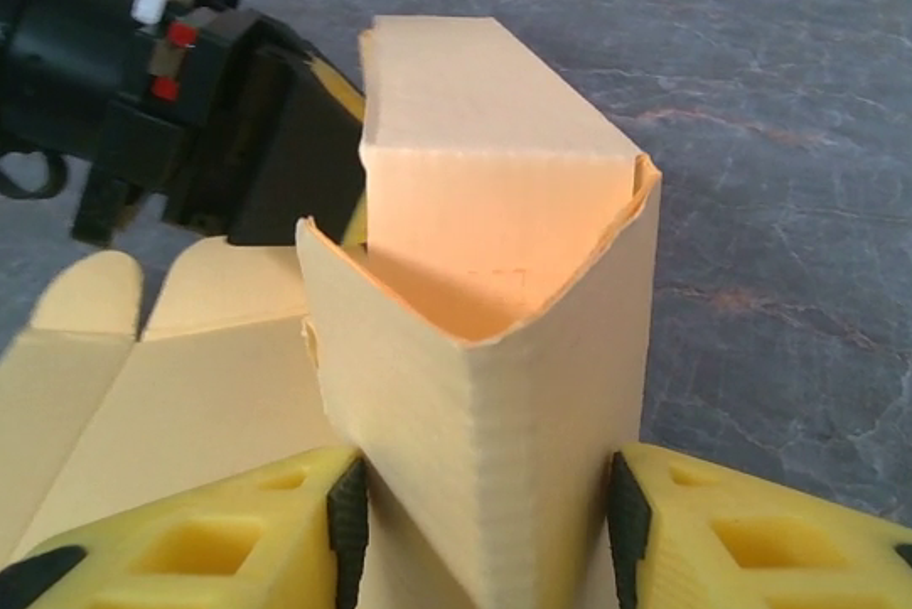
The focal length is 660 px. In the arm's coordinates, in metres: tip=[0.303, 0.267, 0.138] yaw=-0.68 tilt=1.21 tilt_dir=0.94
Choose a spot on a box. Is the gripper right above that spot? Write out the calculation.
Box: at (496, 402)
Where the gripper would land: (488, 475)
Error right in the picture ≈ 0.005 m
Error up in the picture ≈ -0.008 m (measured parallel to the ground, though from here the point appears above the landing spot)
Picture right, in the arm's axes = (cos(yaw), sin(yaw)) = (cos(-0.68), sin(-0.68)) = (0.778, -0.629)
Picture up, in the arm's axes = (-sin(yaw), cos(yaw)) = (0.629, 0.778)
Move = error right × picture right + error up × picture up = 0.005 × (0.778, -0.629) + (-0.008) × (0.629, 0.778) = (-0.001, -0.009) m
Target = tip + move = (0.303, 0.267) + (-0.001, -0.009) = (0.302, 0.258) m
Length of the move = √((-0.001)² + (-0.009)²) = 0.009 m
Lined up (within 0.02 m)? 0.009 < 0.02, so yes
